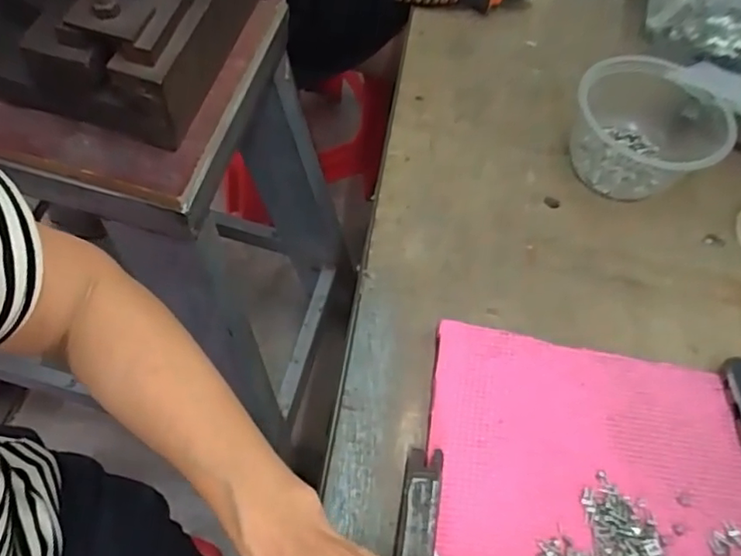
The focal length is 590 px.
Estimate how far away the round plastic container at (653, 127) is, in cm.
47.5
